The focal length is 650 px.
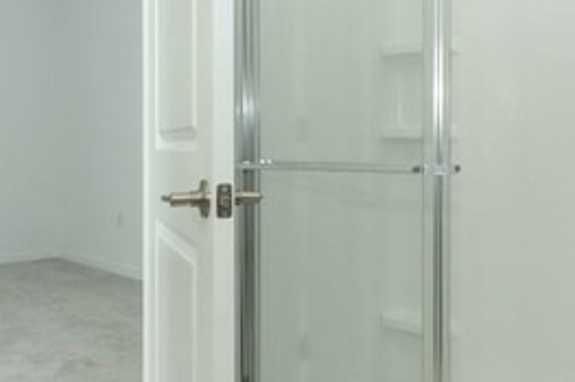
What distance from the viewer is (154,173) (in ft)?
6.16

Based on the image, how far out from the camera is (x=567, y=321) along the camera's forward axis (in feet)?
7.09

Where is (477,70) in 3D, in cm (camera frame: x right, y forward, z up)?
(69, 227, 44)

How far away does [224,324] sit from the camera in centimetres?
118

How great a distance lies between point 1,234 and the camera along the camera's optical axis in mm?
5785

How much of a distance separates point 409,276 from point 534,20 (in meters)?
0.98

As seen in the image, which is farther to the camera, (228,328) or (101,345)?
(101,345)

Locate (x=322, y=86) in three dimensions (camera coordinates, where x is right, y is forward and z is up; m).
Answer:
(0.12, 2.18, 0.36)

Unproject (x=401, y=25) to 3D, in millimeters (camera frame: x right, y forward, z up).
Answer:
(358, 1970, 521)

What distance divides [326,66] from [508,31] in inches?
26.1

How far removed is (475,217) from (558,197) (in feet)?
1.01

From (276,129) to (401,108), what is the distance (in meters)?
0.42

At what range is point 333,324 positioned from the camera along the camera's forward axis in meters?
2.31

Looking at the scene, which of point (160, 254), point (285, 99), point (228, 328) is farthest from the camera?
point (285, 99)

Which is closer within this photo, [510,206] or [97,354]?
[510,206]

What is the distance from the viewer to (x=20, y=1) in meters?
5.68

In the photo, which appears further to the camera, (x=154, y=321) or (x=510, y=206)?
(x=510, y=206)

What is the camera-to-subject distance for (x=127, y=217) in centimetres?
522

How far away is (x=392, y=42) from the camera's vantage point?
2023 mm

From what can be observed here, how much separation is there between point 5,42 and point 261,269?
4.42 metres

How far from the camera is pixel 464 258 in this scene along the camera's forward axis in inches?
93.5

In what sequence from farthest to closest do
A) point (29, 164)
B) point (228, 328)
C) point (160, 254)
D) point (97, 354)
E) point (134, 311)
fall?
point (29, 164)
point (134, 311)
point (97, 354)
point (160, 254)
point (228, 328)

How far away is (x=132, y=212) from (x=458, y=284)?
131 inches
